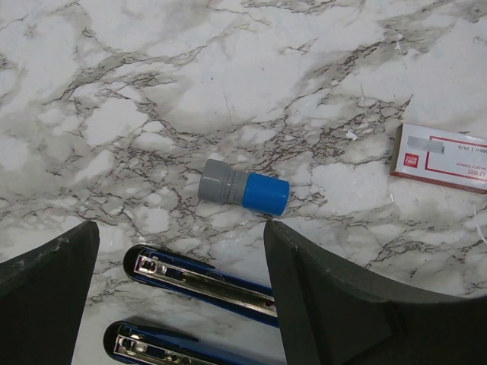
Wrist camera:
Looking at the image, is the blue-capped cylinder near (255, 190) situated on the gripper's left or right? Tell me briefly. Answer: I'm going with right.
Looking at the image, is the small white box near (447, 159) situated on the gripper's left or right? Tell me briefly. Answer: I'm going with right.
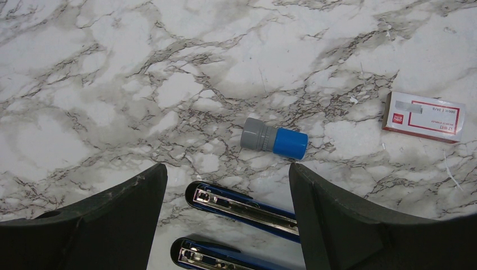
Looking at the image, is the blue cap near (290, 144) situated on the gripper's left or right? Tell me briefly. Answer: I'm going with right.
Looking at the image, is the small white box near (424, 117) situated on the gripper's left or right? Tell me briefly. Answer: I'm going with right.
